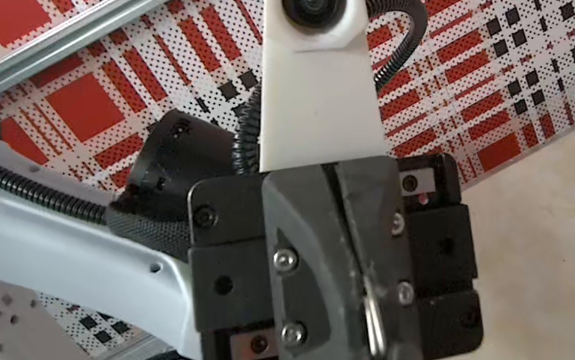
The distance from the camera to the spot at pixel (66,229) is 32.8 cm.
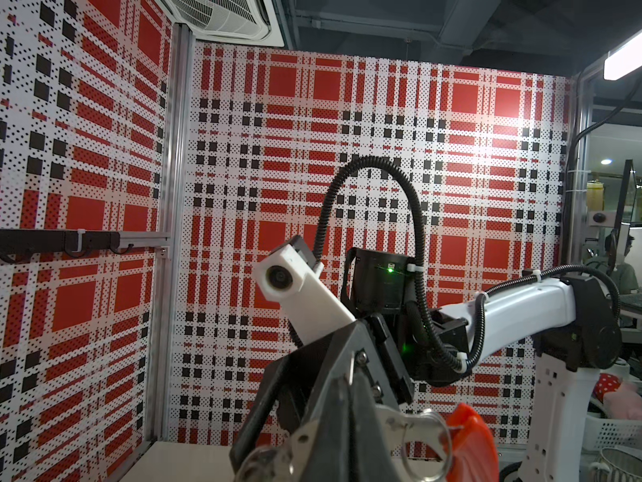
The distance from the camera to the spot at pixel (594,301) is 31.1 cm.
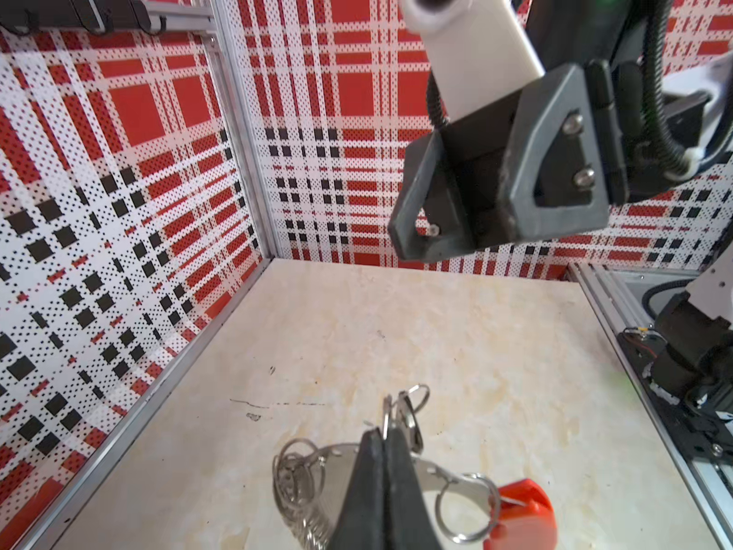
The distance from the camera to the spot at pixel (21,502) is 39.8 cm.
